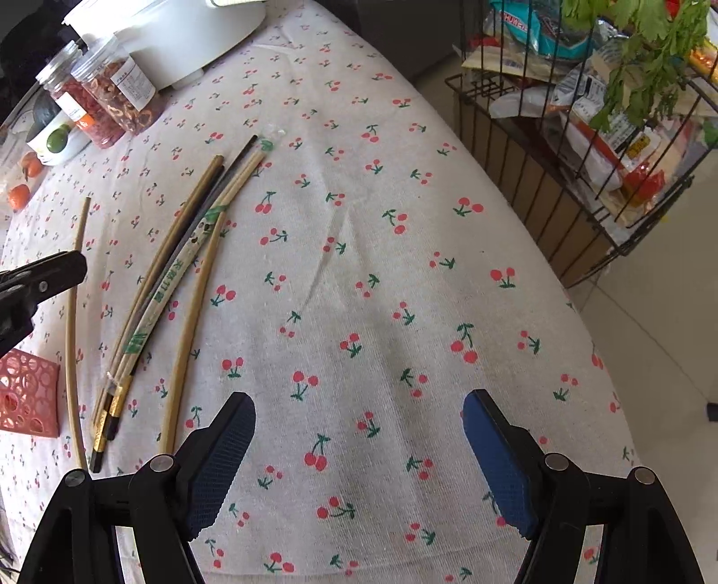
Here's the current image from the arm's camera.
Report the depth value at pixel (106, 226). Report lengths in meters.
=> It's roughly 0.235 m from the lens.
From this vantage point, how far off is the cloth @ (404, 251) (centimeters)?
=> That's 17.3 cm.
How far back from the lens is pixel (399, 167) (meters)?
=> I'd say 0.193 m.
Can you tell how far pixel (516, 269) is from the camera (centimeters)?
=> I'd say 15.8 cm.
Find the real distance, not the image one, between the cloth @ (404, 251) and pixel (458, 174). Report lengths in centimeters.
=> I get 6.2 cm.
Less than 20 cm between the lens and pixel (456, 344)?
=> Yes
